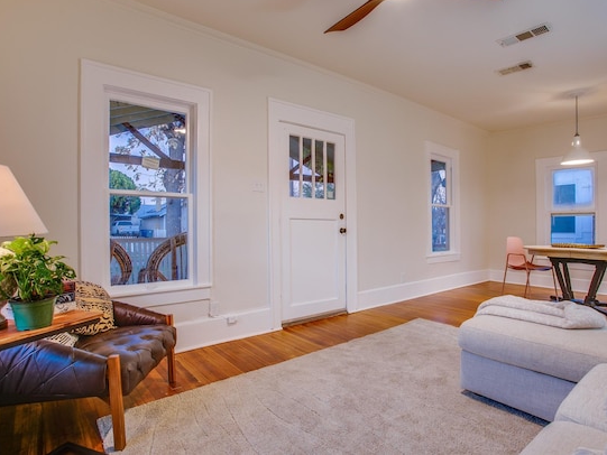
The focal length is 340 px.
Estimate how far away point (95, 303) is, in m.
2.051
